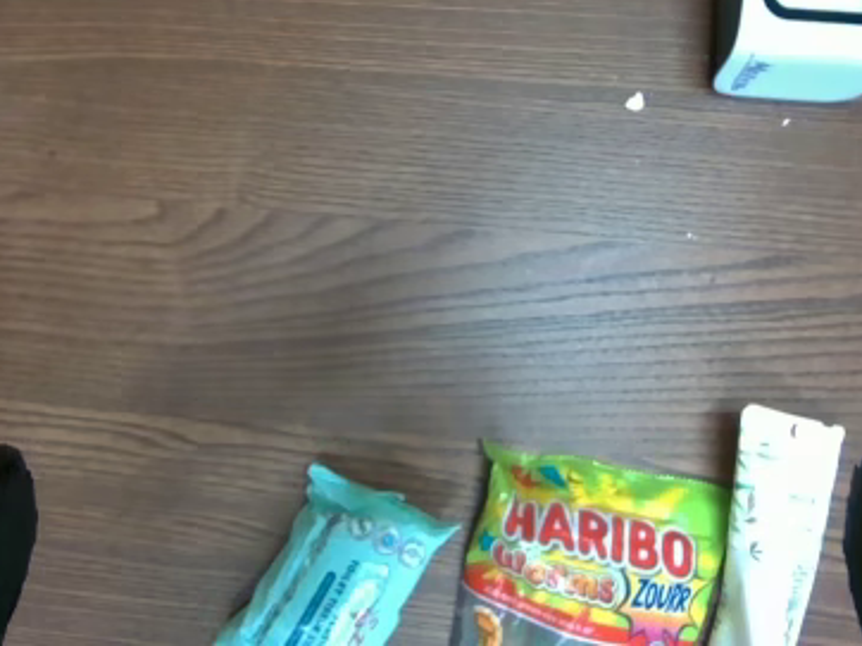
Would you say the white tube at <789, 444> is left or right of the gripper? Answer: right
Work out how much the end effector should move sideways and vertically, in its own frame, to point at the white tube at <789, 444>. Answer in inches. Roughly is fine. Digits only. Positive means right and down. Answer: [7, 8]
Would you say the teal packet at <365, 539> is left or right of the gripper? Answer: left
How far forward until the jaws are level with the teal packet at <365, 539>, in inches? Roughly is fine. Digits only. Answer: 8
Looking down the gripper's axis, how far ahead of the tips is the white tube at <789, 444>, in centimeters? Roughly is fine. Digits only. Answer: 24
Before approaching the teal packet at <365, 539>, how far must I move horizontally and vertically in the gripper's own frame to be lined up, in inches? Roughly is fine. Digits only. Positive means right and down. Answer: [-1, 10]
